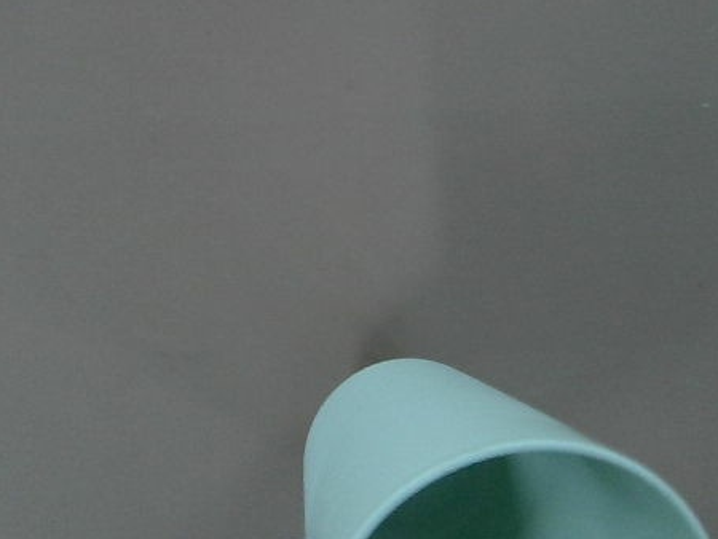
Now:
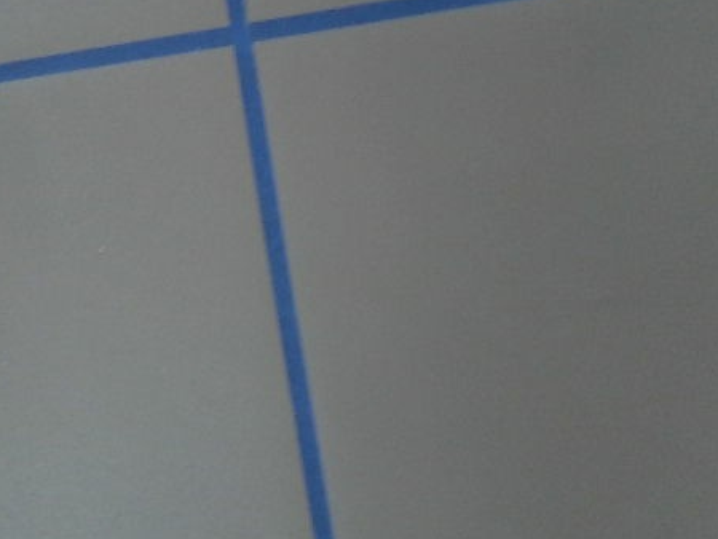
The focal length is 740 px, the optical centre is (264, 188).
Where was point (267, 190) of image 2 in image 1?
out of view
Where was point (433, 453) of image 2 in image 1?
out of view
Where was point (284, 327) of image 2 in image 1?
out of view
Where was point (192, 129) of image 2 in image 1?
out of view
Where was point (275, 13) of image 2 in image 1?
out of view
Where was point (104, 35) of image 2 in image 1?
out of view
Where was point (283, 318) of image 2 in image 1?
out of view
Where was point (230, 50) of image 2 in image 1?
out of view
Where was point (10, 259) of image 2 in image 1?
out of view
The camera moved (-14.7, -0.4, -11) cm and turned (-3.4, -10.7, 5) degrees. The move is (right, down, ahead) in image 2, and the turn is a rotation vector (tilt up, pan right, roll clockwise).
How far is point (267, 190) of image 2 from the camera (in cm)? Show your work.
Same point in image 1: out of view, so can't triangulate
Depth by eye ≈ 36.2 cm
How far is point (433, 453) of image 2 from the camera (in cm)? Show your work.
Same point in image 1: out of view, so can't triangulate
Depth by eye ≈ 35.9 cm
